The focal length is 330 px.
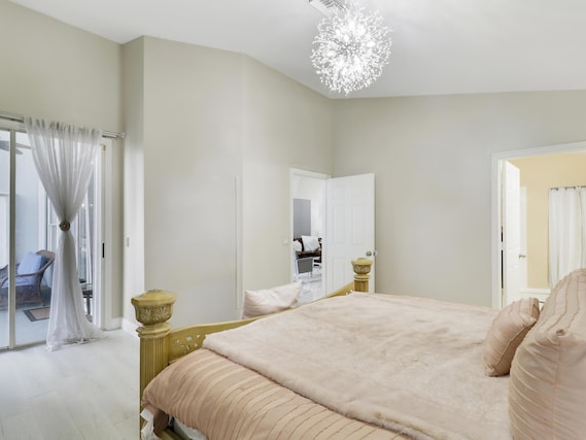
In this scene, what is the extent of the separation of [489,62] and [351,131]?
6.59 ft

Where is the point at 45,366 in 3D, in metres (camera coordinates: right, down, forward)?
(-2.15, 1.27, 2.82)

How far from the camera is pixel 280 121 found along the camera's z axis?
432 centimetres

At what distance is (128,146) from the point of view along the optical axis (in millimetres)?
3671

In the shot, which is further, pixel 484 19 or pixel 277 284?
pixel 277 284

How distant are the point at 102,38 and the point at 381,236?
411 centimetres

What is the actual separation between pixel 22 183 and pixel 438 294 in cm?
477

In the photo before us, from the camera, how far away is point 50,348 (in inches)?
123

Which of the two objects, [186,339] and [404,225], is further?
[404,225]

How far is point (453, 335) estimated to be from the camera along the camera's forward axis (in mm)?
1642

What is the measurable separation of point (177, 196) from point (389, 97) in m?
3.06

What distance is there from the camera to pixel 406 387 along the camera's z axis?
113cm

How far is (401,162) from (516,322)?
11.2ft

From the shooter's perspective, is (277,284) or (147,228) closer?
(147,228)

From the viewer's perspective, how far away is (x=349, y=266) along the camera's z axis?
460cm

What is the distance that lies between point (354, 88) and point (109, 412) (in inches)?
157

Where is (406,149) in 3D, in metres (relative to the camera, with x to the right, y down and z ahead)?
(1.49, -0.92, 4.36)

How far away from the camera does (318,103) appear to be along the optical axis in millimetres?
4902

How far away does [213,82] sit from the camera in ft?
12.2

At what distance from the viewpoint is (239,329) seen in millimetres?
1663

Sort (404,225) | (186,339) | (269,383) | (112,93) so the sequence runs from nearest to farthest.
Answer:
(269,383)
(186,339)
(112,93)
(404,225)

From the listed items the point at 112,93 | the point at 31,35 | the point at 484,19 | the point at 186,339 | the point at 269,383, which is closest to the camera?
the point at 269,383

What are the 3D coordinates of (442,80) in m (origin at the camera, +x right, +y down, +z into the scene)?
(1.67, -1.56, 3.72)
